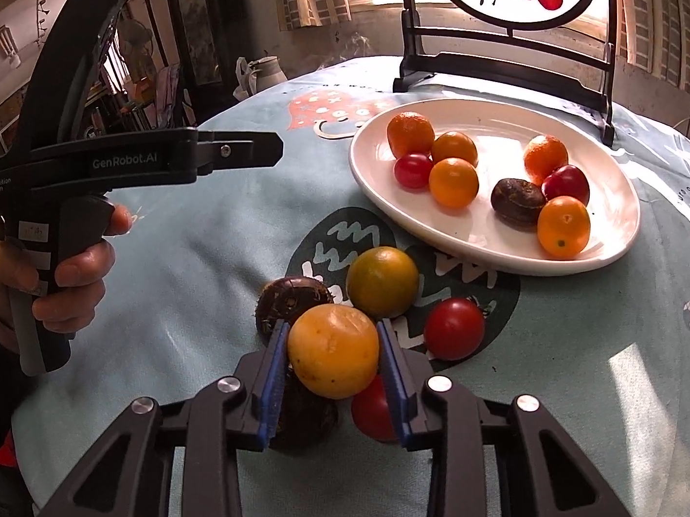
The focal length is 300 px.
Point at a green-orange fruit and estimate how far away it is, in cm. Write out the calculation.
Location: (382, 282)
Endpoints: (353, 261), (413, 302)
Size in pixels = √((413 - 353)² + (302 - 261)²) = 73 px
Actual size ≈ 3.7 cm
Distance = focal length · actual size / size in pixels = 300 · 3.7 / 73 = 15.2 cm
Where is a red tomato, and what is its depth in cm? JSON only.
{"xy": [454, 328], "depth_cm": 12.6}
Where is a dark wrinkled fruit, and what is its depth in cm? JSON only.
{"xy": [291, 301], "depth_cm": 13.8}
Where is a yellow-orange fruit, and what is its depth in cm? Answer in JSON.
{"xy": [333, 357], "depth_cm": 9.8}
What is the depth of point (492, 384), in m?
0.122
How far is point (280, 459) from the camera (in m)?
0.113
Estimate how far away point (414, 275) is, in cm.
14.8
